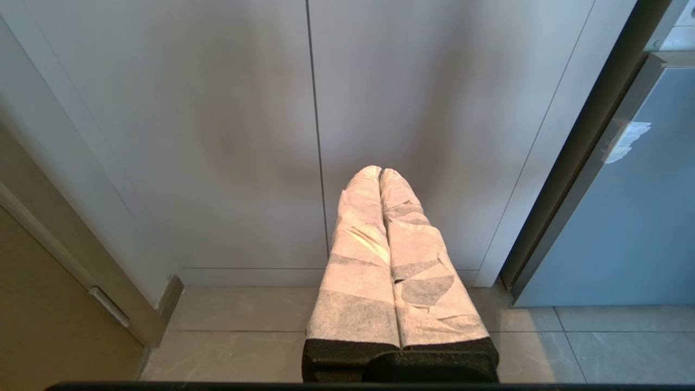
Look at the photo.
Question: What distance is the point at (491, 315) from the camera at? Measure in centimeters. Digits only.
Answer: 110.0

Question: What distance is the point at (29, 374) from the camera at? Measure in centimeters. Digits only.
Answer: 61.6

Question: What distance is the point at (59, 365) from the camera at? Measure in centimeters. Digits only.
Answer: 67.6

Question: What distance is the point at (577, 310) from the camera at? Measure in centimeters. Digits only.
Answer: 110.5

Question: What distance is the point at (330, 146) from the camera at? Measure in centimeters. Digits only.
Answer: 76.4

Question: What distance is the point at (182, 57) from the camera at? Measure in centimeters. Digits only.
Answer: 62.0

